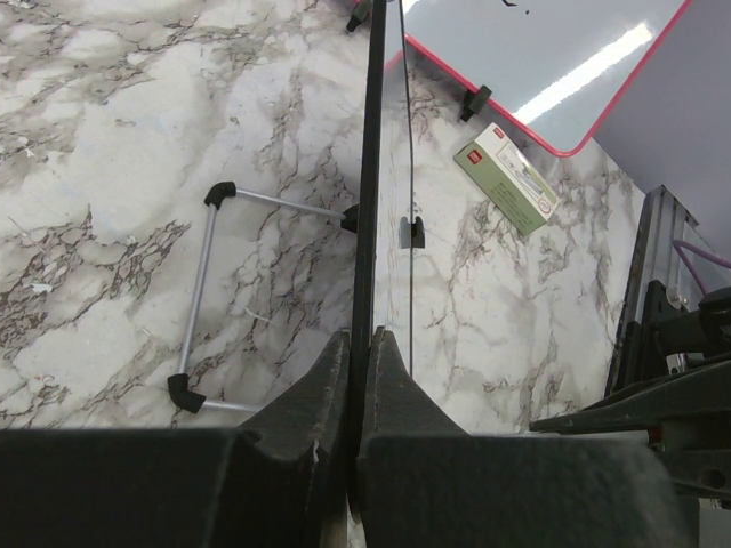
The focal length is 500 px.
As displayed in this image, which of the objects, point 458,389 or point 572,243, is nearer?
point 458,389

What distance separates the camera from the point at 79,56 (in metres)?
0.340

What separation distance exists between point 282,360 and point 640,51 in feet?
1.619

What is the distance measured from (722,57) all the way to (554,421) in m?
0.611

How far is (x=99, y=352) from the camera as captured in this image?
0.890 ft

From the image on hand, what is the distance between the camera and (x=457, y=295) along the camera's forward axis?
42.8 centimetres

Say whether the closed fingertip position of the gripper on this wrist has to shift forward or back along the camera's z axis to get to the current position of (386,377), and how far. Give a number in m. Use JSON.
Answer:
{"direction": "back", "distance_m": 0.043}

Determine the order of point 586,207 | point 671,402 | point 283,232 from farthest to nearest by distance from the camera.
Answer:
point 586,207
point 283,232
point 671,402

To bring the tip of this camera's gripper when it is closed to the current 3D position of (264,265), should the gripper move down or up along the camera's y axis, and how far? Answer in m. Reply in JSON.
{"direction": "up", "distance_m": 0.026}

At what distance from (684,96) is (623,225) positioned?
199 mm

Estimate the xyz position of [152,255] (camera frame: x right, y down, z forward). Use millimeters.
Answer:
(-130, -11, 309)

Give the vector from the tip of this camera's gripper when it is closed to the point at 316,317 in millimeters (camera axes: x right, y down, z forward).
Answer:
(-33, 10, 200)

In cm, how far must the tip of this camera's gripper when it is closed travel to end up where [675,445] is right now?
16.9

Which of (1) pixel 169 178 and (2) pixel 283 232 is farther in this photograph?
(2) pixel 283 232

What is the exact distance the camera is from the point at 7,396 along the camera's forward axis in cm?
24.4

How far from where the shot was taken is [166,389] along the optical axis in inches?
11.02

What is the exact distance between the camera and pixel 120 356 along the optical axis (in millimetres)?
276

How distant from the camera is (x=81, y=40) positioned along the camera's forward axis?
34.6cm

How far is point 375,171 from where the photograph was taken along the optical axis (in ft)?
0.515

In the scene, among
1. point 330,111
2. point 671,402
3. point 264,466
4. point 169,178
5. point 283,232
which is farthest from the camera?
point 330,111

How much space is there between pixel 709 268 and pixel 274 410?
2.716 ft

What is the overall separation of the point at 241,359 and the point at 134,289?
75 mm

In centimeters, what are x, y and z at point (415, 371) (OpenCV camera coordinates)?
(3.8, 7.4, 37.2)

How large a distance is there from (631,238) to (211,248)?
1.792 ft

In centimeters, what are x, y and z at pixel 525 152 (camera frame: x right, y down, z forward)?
(19.3, -14.6, 58.7)

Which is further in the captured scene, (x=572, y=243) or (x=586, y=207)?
(x=586, y=207)

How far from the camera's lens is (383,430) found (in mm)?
77
